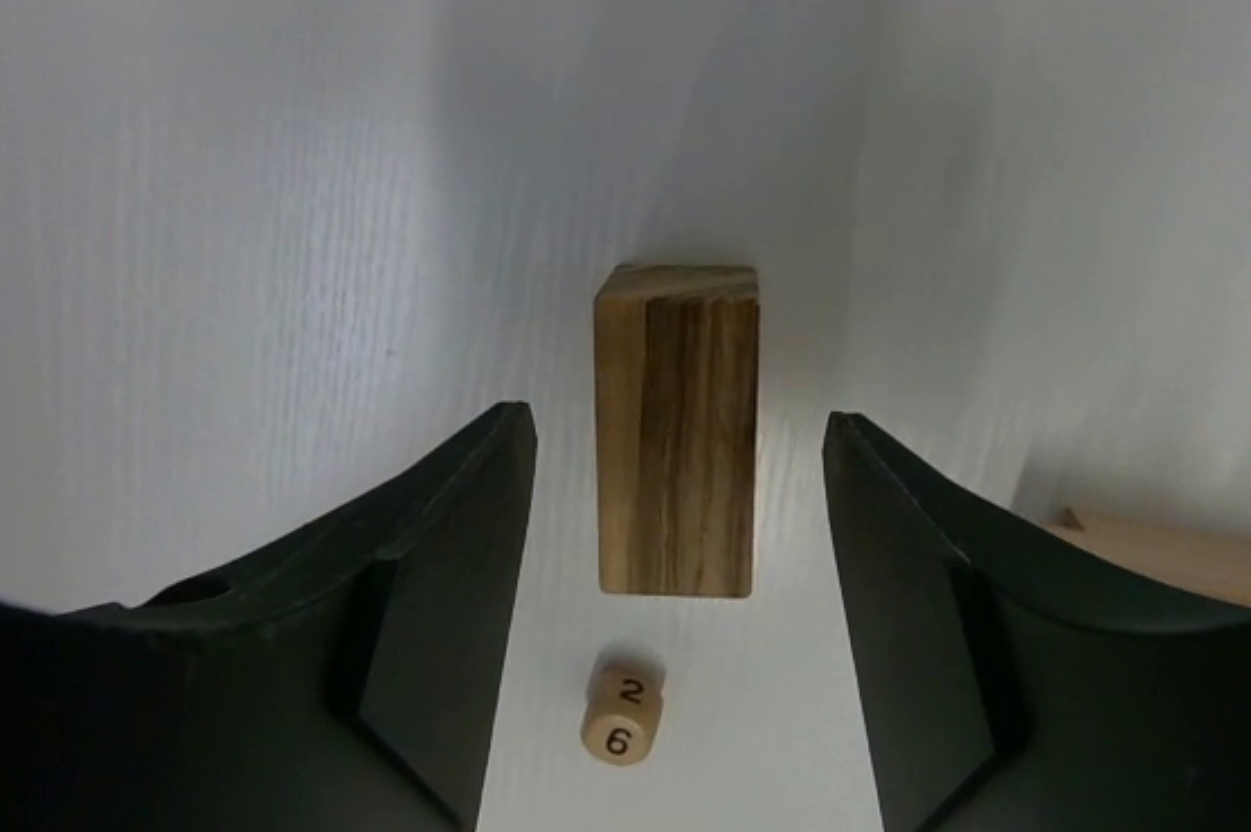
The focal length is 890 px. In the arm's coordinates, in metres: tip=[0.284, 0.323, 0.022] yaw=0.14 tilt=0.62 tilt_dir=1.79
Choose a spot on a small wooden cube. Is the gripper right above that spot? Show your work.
Small wooden cube: pixel (622, 713)
Going straight down, the gripper lands at: (674, 413)
Offset right in the picture ~ -0.013 m
Offset up in the picture ~ -0.078 m
Picture right, in the arm's axes = (cos(yaw), sin(yaw)) = (cos(0.14), sin(0.14)) = (0.990, 0.140)
Picture up, in the arm's axes = (-sin(yaw), cos(yaw)) = (-0.140, 0.990)
Move = offset right * picture right + offset up * picture up = -0.013 * (0.990, 0.140) + (-0.078) * (-0.140, 0.990) = (-0.002, -0.079) m
New position = tip + move = (0.284, 0.323) + (-0.002, -0.079) = (0.282, 0.244) m
Distance to move = sqrt((-0.002)**2 + (-0.079)**2) = 0.079 m
Lined up (within 0.02 m)? 0.079 >= 0.02, so no
